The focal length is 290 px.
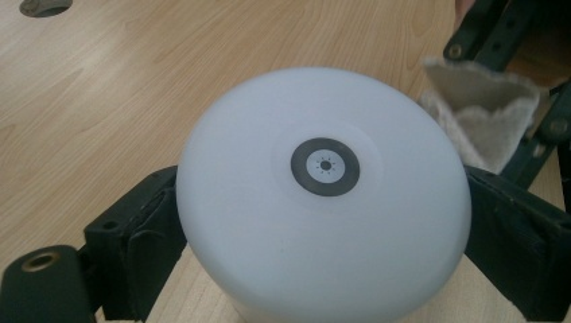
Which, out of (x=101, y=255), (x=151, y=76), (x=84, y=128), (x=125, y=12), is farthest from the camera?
(x=125, y=12)

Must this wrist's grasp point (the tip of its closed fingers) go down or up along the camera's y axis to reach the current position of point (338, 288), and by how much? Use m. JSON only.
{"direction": "down", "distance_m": 0.019}

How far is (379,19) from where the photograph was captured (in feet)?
1.090

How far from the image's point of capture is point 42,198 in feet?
0.642

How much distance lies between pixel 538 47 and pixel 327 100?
129 millimetres

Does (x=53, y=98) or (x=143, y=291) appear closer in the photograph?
(x=143, y=291)

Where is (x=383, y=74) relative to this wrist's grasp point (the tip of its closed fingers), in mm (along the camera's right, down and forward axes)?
(85, -92, 169)

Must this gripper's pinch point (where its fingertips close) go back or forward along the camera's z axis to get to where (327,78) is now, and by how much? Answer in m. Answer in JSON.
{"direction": "back", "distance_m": 0.028}

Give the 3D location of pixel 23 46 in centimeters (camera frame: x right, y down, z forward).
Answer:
(-24.6, -10.9, 27.3)

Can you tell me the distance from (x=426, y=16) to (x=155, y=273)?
389 millimetres

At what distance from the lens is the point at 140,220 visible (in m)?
0.066

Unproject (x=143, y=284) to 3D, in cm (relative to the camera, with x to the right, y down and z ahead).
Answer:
(-3.3, 2.8, 6.7)

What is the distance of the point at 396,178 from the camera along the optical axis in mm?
71

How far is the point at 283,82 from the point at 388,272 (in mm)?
57

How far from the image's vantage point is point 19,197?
195mm

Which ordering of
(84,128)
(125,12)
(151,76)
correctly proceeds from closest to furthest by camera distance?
(84,128), (151,76), (125,12)

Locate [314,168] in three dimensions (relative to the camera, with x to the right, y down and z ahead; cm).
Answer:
(0.7, 0.2, 7.1)

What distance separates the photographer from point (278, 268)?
0.060 meters

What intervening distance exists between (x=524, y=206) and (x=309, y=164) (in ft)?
0.163

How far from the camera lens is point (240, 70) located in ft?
0.897

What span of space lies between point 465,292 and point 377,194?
16.0 centimetres

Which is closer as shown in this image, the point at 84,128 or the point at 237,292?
the point at 237,292

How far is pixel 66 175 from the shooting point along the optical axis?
206mm

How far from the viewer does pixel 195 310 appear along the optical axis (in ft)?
0.547

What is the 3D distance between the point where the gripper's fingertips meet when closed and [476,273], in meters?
0.149

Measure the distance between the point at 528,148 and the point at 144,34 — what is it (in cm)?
32.3

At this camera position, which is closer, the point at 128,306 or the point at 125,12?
the point at 128,306
